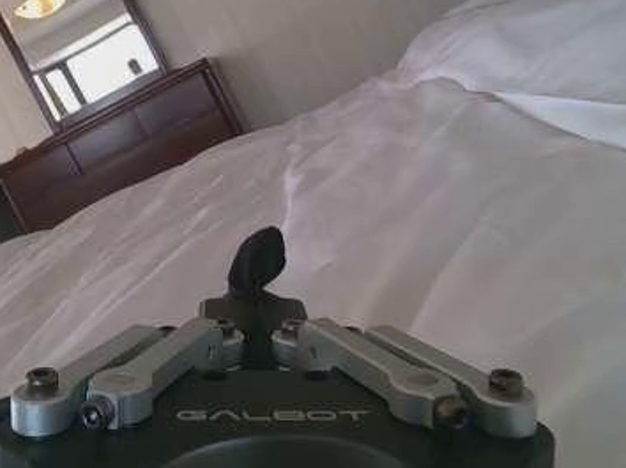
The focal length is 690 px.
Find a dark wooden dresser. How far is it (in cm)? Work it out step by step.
Location: (177, 115)
Edge pixels: (10, 203), (223, 93)
Size in pixels = sqrt((223 - 10)^2 + (203 - 93)^2) = 240 px
Real size: about 110.5 cm
Depth = focal length * real size / size in pixels = 690 * 110.5 / 240 = 317.7 cm
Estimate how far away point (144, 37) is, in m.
3.436
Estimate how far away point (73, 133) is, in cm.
312.0
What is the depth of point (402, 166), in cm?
59.5
